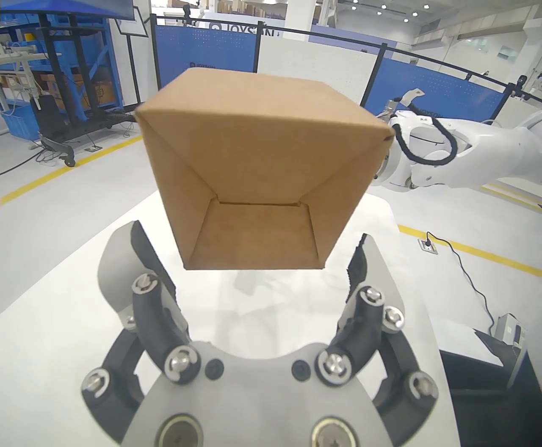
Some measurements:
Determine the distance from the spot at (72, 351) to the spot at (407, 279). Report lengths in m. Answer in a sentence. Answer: The straight-line distance between the spot at (72, 351) and the spot at (407, 279) is 0.55 m.
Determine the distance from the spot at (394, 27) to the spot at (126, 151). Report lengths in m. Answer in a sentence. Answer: The straight-line distance between the spot at (394, 27) and the spot at (126, 151) is 5.70 m.
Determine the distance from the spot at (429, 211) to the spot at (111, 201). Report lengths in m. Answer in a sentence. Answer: The straight-line distance between the spot at (429, 211) and the spot at (111, 201) is 2.64 m.
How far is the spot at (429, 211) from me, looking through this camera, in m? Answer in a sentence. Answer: The spot at (429, 211) sits 1.83 m from the camera.
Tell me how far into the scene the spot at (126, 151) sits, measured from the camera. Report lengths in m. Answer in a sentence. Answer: Looking through the camera, the spot at (126, 151) is about 1.89 m away.
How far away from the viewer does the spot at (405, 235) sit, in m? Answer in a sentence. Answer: Looking through the camera, the spot at (405, 235) is about 1.54 m away.
